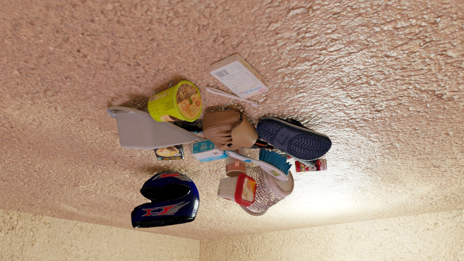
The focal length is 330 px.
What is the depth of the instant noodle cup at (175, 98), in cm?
92.4
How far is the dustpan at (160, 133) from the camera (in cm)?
106.2
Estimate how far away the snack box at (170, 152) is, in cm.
127.9
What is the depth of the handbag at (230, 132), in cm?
108.1
